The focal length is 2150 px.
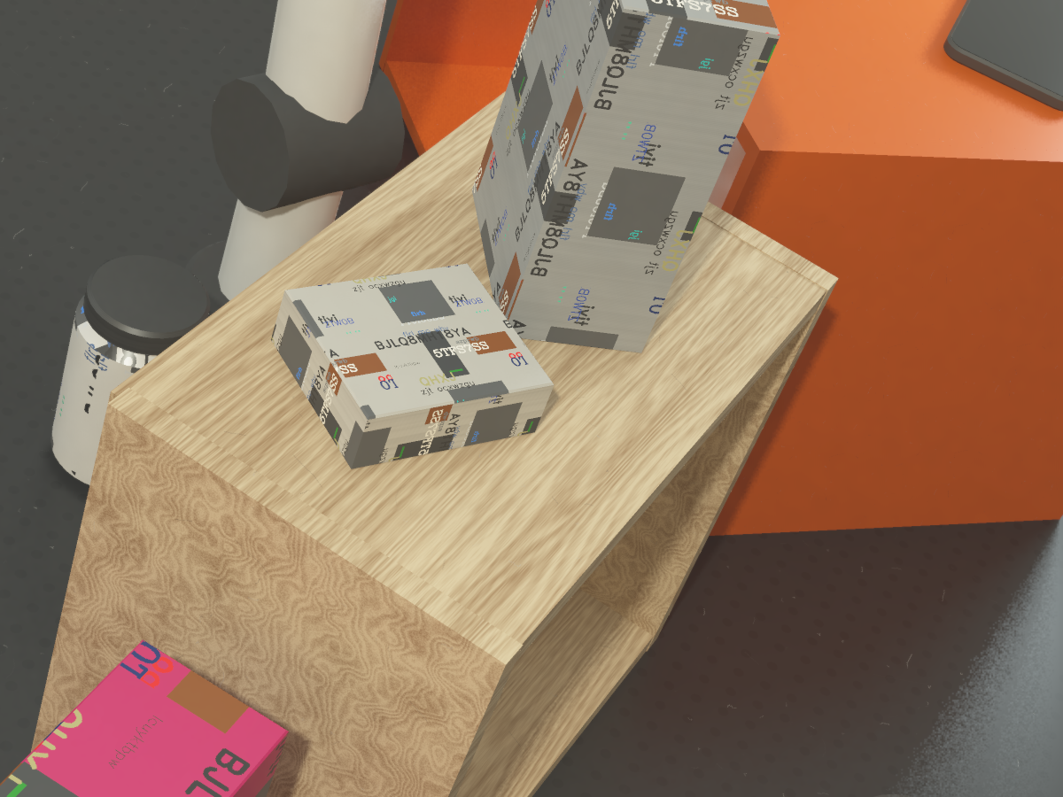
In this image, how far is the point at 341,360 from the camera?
79.1 centimetres

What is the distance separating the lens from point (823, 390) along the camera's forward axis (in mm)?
1140

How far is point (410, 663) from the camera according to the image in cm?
76.7

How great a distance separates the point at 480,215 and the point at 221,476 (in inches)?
8.04

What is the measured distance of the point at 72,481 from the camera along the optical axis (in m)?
1.094

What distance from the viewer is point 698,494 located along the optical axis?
3.461 ft

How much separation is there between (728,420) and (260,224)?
0.921ft

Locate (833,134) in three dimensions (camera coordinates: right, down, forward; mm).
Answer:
(144, -126, 1025)

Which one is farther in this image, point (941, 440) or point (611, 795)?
point (941, 440)

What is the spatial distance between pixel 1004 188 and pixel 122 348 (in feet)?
1.441

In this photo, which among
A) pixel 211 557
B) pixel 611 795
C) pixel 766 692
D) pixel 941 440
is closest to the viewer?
pixel 211 557

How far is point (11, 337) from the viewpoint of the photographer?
1156 mm

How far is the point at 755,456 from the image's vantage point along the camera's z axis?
1163 millimetres

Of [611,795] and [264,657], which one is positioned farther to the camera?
[611,795]

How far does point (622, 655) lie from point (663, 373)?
0.258 metres

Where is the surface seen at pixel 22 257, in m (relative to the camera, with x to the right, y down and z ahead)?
(-0.285, -0.079, 1.205)

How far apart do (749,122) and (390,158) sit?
210 millimetres

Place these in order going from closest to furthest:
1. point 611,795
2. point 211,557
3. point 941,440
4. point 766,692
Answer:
1. point 211,557
2. point 611,795
3. point 766,692
4. point 941,440

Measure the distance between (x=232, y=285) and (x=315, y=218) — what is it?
0.227 feet

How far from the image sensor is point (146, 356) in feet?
3.392

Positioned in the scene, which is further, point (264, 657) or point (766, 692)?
point (766, 692)

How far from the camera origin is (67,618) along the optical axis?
85.5cm

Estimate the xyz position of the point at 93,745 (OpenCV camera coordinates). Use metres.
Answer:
(-0.147, 0.116, 0.721)
